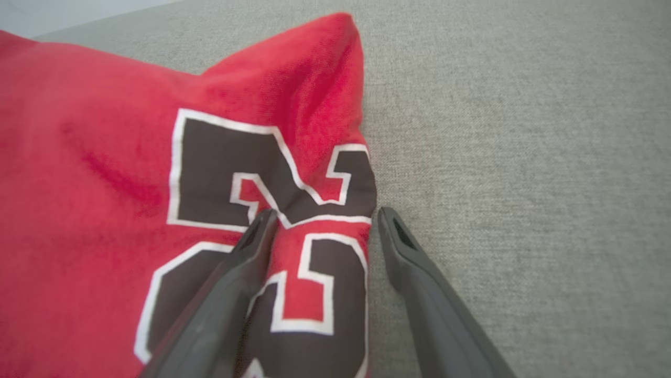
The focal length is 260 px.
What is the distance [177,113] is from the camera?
81 mm

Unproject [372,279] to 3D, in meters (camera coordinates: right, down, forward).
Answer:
(0.013, 0.025, 0.091)

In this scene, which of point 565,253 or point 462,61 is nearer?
point 565,253

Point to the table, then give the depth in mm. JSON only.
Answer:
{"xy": [525, 157], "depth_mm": 103}

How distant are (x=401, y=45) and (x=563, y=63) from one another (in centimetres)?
8.4

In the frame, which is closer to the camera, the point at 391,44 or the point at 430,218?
the point at 430,218

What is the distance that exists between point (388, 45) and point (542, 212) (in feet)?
0.405

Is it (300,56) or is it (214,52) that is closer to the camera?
(300,56)

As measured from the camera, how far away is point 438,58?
0.457 ft

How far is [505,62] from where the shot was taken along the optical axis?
131mm

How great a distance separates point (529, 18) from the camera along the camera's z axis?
151 mm

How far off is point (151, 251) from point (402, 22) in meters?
0.190

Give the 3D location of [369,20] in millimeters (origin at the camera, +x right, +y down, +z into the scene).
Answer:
(22, -128, 171)

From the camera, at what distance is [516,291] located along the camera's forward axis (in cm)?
8.2

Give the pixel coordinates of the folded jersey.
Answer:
(94, 157)

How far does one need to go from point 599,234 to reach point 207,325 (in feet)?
0.414

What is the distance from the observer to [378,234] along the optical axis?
3.96 inches

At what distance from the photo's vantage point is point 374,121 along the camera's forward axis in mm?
123

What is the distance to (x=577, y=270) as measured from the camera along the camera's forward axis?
82 millimetres
